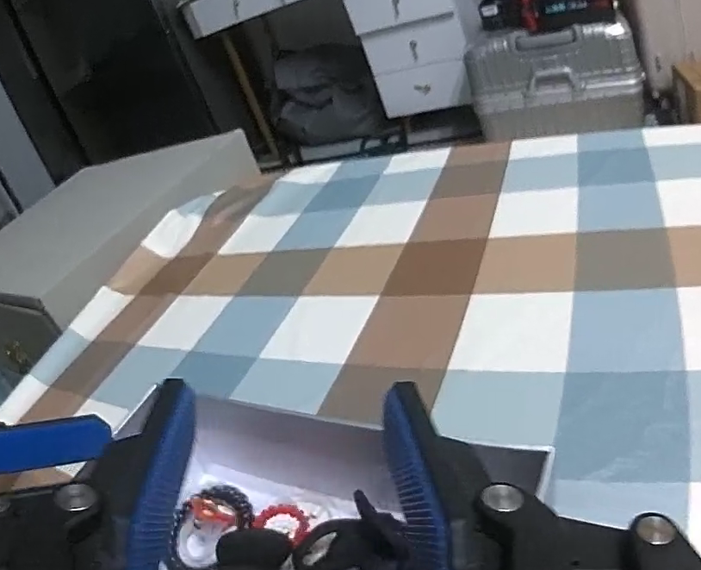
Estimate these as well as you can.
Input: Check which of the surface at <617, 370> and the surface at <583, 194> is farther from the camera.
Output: surface at <583, 194>
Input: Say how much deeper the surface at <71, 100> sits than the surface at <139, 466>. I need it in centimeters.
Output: 211.9
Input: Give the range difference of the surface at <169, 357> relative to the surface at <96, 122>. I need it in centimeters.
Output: -186.8
